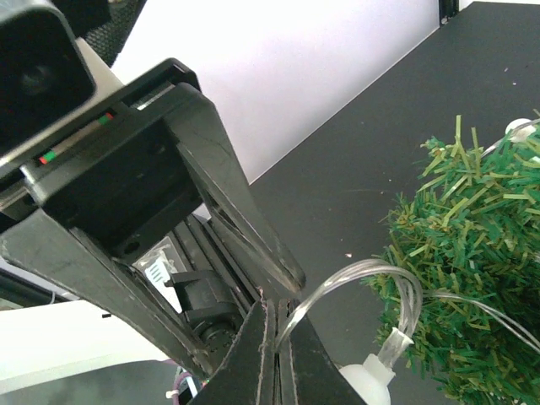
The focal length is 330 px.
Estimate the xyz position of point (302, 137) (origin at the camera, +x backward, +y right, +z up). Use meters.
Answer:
(-0.722, 0.078, 0.143)

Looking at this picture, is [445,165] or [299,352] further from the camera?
[445,165]

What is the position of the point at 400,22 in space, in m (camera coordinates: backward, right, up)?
(-0.697, 0.285, 0.387)

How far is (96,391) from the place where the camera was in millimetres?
496

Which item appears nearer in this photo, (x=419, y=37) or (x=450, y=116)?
(x=450, y=116)

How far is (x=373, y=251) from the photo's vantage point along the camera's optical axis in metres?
0.447

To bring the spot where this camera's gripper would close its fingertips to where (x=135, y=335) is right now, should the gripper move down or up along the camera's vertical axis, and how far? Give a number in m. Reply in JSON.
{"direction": "down", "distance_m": 0.087}

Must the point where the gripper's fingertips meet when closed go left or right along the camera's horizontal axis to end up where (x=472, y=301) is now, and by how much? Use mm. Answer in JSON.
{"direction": "right", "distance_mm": 96}

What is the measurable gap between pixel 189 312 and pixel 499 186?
273 millimetres

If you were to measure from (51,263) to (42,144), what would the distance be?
43mm

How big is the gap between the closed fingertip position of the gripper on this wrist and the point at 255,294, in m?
0.412

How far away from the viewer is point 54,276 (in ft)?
0.333

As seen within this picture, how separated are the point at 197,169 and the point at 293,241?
40.8 cm

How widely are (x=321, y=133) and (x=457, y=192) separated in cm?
49.0

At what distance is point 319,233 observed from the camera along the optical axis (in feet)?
1.650

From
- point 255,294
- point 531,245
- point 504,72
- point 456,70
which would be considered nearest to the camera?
point 531,245

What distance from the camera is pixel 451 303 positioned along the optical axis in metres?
0.159

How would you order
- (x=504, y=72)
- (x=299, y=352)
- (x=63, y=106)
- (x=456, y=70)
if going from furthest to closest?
(x=456, y=70)
(x=504, y=72)
(x=63, y=106)
(x=299, y=352)

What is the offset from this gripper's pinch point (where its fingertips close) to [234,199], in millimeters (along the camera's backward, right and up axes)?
(-21, -14, 35)

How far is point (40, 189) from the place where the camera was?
10.8 centimetres

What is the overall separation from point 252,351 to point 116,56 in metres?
0.177

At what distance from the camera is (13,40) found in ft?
0.227

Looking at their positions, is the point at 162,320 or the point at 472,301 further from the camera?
the point at 472,301

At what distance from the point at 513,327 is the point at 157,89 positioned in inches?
7.84

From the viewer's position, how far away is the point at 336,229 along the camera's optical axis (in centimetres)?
49.5

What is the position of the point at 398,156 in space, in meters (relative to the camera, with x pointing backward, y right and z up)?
(-0.527, 0.211, 0.075)

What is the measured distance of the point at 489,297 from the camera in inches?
6.44
